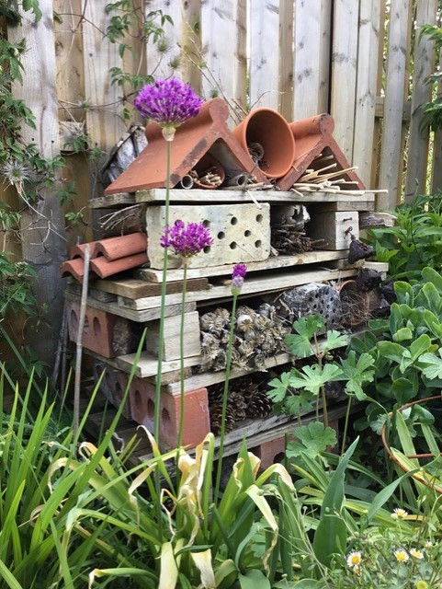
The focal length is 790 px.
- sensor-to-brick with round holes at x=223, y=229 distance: 1.41 m
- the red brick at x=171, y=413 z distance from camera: 1.34 m
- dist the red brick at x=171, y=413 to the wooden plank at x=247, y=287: 0.27 m
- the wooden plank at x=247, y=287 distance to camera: 1.43 m
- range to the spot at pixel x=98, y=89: 1.67 m
